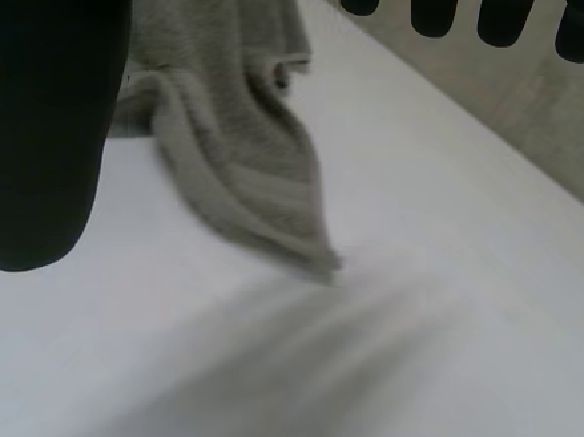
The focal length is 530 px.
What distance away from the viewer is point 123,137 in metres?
0.363

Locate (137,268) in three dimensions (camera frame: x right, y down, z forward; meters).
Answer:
(-0.080, 0.026, 0.282)

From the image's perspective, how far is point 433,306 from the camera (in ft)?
1.147

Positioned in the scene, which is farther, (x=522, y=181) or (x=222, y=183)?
(x=522, y=181)

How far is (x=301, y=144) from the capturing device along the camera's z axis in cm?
43.2

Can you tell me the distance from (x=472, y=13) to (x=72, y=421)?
68.4 cm

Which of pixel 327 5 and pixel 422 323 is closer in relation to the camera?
pixel 422 323

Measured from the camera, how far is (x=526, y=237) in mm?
490

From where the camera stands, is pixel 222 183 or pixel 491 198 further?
pixel 491 198

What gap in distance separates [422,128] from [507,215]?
148 mm

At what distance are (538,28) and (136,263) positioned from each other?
0.592 metres

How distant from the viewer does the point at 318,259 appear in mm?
340

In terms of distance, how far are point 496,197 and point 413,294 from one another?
0.767 ft

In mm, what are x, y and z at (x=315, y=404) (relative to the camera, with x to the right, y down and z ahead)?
(12, 92, 258)

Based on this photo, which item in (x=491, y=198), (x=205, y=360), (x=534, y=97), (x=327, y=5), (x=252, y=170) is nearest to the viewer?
(x=205, y=360)

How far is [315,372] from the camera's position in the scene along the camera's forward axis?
272 mm

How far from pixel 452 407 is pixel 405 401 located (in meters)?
0.032

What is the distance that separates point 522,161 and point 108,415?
604 millimetres

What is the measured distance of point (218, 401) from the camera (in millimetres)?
241

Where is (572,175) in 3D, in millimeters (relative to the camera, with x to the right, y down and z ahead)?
(361, -55, 646)

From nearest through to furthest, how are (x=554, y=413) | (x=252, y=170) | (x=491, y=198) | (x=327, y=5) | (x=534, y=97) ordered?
1. (x=554, y=413)
2. (x=252, y=170)
3. (x=491, y=198)
4. (x=534, y=97)
5. (x=327, y=5)

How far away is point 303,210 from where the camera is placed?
1.223ft

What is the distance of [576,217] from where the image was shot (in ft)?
1.940
